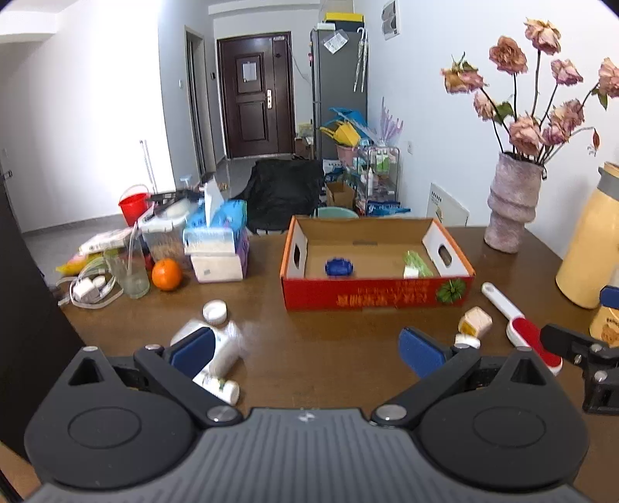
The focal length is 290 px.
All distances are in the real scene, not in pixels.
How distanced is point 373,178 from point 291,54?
10.170 feet

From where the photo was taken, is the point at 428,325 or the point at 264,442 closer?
the point at 264,442

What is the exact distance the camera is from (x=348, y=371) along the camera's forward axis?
0.38 meters

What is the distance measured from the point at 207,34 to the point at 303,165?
3334 mm

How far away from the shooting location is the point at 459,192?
125.4 cm

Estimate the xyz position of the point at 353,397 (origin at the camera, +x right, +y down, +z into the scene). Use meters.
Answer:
(0.059, 0.180, 0.339)

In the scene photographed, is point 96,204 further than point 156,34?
Yes

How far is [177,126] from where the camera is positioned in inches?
100.21

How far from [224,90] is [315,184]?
3.42m

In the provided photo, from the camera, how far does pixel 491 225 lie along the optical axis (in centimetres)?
63.1

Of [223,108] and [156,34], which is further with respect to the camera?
[223,108]

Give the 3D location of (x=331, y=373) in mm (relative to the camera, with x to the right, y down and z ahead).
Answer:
(32, 158, 375)

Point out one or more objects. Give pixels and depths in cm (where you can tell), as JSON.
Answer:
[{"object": "table", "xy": [317, 348], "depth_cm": 41.4}, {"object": "large white bottle", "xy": [221, 348]}, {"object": "red-and-white brush", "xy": [522, 327], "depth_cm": 37.1}, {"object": "smaller bottle", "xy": [217, 385], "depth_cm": 32.8}, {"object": "blue dish", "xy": [340, 268], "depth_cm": 55.4}, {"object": "white cap", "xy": [215, 312], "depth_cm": 46.2}]

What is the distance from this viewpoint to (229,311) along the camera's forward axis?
48.6 centimetres

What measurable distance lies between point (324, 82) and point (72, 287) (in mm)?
2877

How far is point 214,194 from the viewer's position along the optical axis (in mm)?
529

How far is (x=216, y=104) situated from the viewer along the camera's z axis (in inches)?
150.00

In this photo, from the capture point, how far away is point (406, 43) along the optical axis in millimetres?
1488
